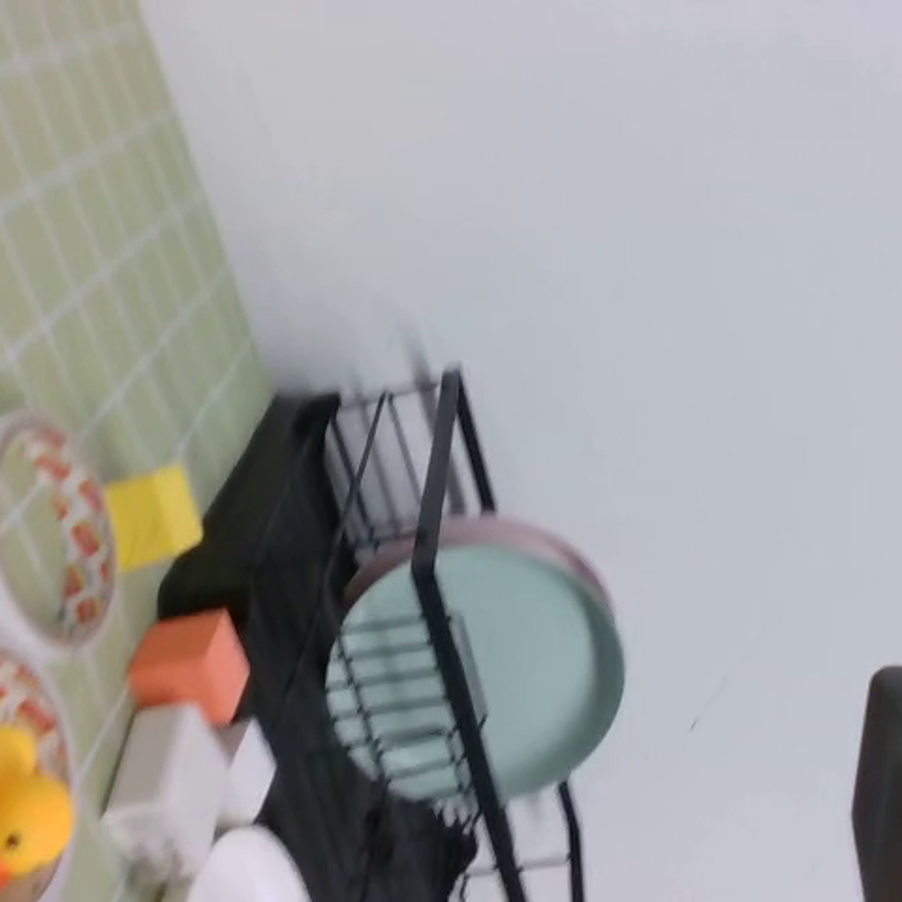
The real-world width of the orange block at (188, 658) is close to 0.048 m.
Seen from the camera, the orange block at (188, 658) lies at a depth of 0.487 m.
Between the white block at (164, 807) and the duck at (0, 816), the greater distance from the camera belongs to the white block.
